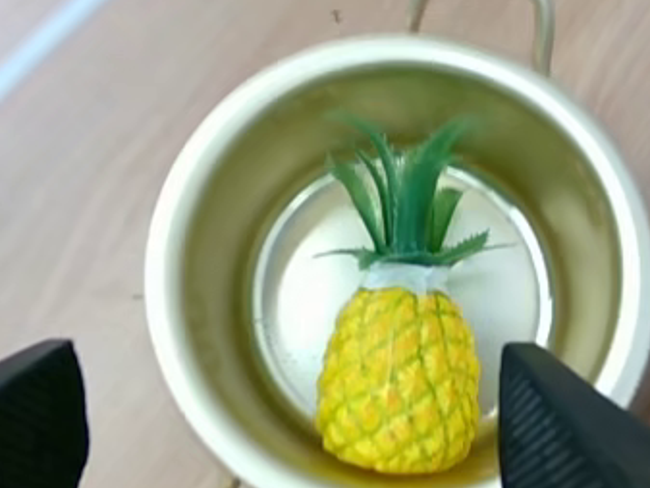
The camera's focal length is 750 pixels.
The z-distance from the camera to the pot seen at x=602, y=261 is 24.6 centimeters.
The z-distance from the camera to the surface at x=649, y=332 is 22.8 centimeters.
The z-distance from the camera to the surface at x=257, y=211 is 29.7 centimeters.
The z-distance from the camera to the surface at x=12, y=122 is 36.0 centimeters.
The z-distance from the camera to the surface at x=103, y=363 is 32.3 centimeters.
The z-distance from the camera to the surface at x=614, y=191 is 23.9 centimeters.
